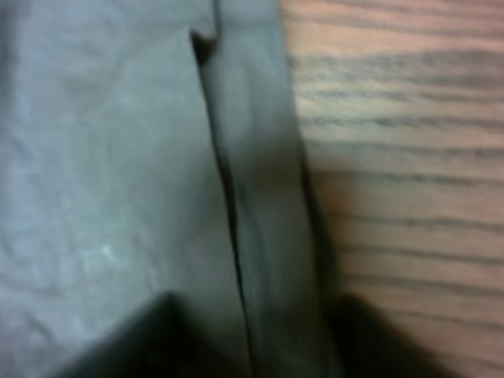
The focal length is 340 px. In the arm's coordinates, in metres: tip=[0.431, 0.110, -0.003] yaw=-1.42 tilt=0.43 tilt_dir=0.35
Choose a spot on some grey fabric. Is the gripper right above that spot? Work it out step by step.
Grey fabric: at (116, 194)
Going straight down, the gripper lands at: (257, 312)
Gap right in the image ≈ -0.047 m
Gap up in the image ≈ 0.032 m
Image right, in the arm's axes = (cos(yaw), sin(yaw)) = (cos(-1.42), sin(-1.42)) = (0.150, -0.989)
Image up, in the arm's axes = (-sin(yaw), cos(yaw)) = (0.989, 0.150)
Move = gap right × image right + gap up × image up = -0.047 × (0.150, -0.989) + 0.032 × (0.989, 0.150) = (0.025, 0.051) m
Goal = tip + move = (0.431, 0.110) + (0.025, 0.051) = (0.456, 0.161) m
Length of the move = √(0.025² + 0.051²) = 0.057 m
Lined up (within 0.02 m)? 0.057 ≥ 0.02, so no
